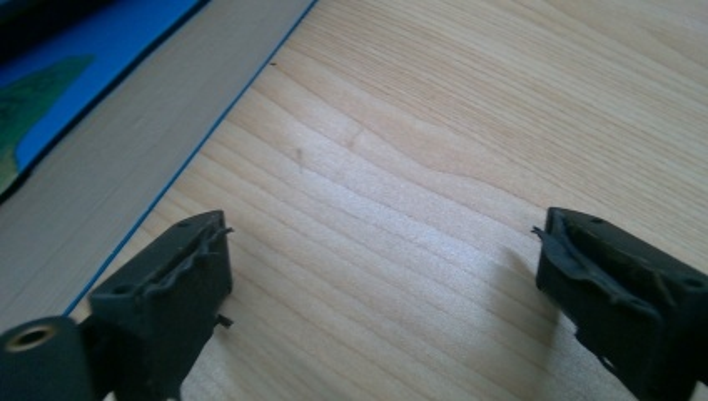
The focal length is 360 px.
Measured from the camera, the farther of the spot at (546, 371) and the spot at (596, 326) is the spot at (546, 371).
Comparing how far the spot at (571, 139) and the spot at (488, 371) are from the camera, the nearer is the spot at (488, 371).
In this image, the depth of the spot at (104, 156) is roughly 8.9 centimeters.
